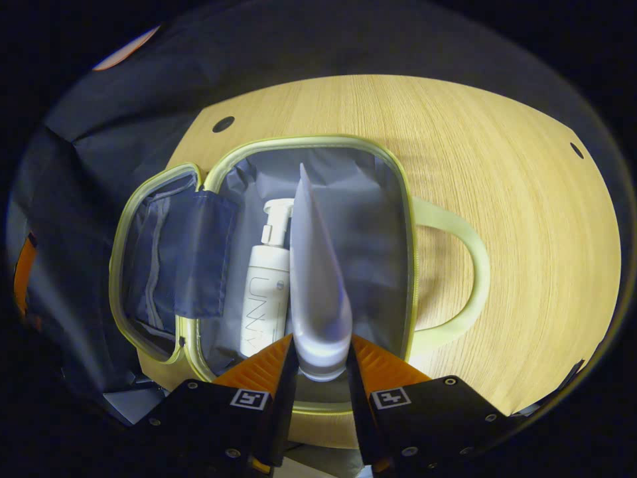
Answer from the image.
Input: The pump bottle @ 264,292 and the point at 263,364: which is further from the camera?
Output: the pump bottle @ 264,292
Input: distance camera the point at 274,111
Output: 34.1cm
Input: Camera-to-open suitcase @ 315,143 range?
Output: 21.1cm
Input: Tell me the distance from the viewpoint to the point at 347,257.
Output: 22.4cm
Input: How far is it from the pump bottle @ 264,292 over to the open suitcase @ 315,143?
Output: 18.3cm
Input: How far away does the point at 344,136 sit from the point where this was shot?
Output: 19.7cm
